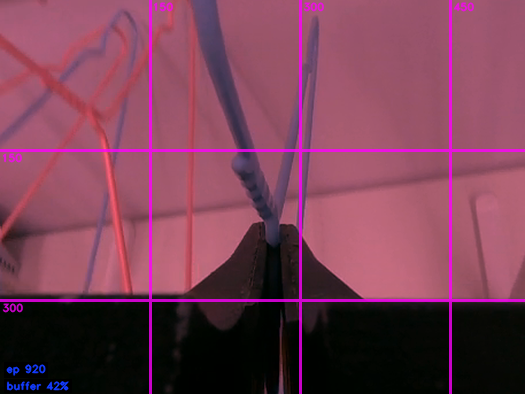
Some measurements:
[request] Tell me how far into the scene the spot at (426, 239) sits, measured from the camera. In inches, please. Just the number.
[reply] 25.4
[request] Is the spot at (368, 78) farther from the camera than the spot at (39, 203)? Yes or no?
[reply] no
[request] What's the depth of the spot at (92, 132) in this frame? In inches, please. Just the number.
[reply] 23.6
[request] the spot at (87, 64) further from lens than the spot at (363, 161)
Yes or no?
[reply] no
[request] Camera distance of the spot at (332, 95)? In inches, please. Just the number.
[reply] 21.1
